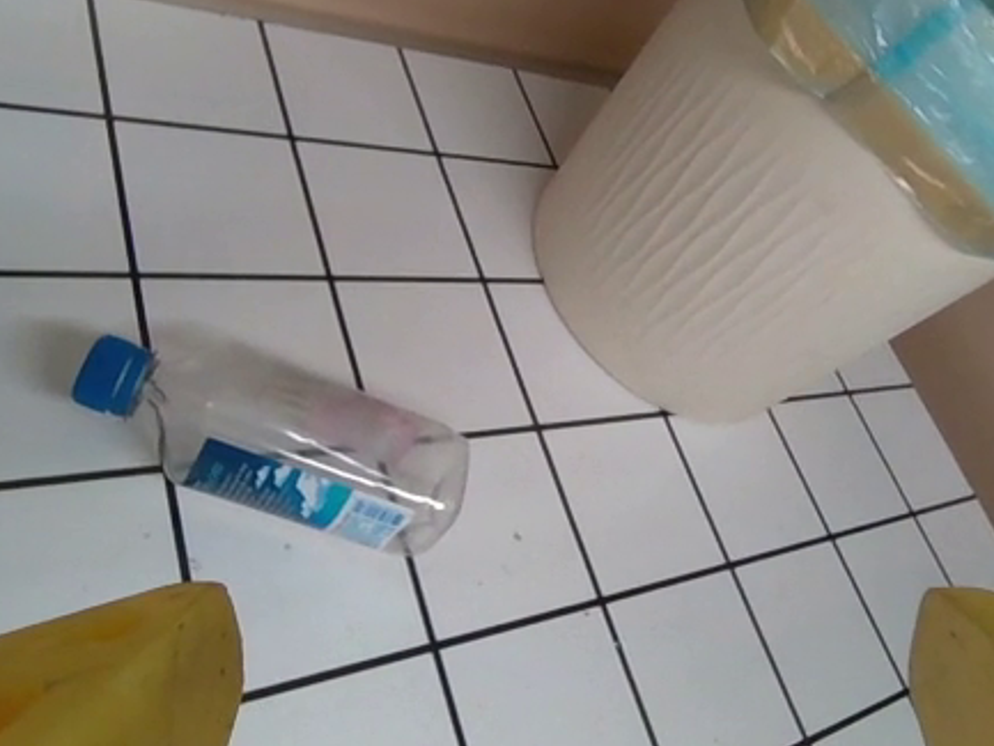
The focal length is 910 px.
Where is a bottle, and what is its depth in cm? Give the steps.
Location: (258, 432)
Endpoints: (79, 373), (461, 497)
Size in the image = sqrt((461 - 79)^2 + (497 - 373)^2) = 402 px
Actual size ≈ 16.4 cm
Distance from the camera = focal length * actual size / size in the image = 910 * 16.4 / 402 = 37.1 cm
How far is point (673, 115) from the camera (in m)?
0.48
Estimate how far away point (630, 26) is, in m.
0.77
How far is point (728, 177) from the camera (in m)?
0.46
